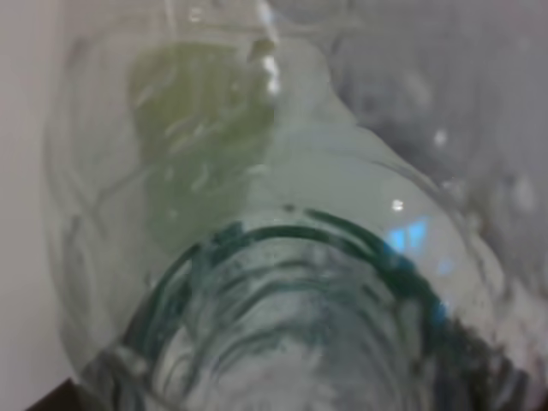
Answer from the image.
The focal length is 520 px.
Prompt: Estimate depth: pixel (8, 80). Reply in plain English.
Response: The camera is separated from pixel (8, 80) by 30.1 centimeters.

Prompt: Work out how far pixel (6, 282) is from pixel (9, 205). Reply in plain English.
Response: Pixel (6, 282) and pixel (9, 205) are 4.1 centimeters apart.

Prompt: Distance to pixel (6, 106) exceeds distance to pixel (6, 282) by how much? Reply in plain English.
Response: The distance from the camera to pixel (6, 106) minus the distance to pixel (6, 282) comes out to 4.4 centimeters.

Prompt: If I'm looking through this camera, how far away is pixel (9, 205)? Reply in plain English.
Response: Pixel (9, 205) is at a depth of 26.9 centimeters.

